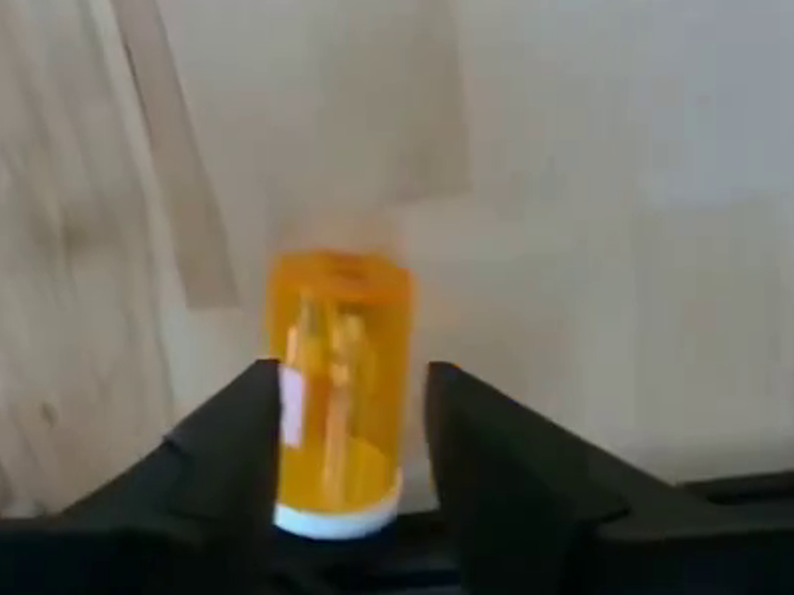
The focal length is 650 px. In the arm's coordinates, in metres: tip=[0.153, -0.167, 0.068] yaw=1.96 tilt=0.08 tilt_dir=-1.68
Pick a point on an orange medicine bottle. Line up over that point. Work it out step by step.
Orange medicine bottle: at (340, 384)
Spot straight below the gripper: (363, 316)
Offset right in the picture: about -0.005 m
Offset up in the picture: about -0.013 m
Picture right, in the arm's axes = (cos(yaw), sin(yaw)) = (cos(1.96), sin(1.96)) = (-0.379, 0.925)
Picture up, in the arm's axes = (-sin(yaw), cos(yaw)) = (-0.925, -0.379)
Move = offset right * picture right + offset up * picture up = -0.005 * (-0.379, 0.925) + (-0.013) * (-0.925, -0.379) = (0.014, 0.000) m
Target = tip + move = (0.153, -0.167) + (0.014, 0.000) = (0.167, -0.167) m
Distance to move = sqrt(0.014^2 + 0.000^2) = 0.014 m
Lined up to begin with (within 0.02 m)? 0.014 < 0.02, so yes
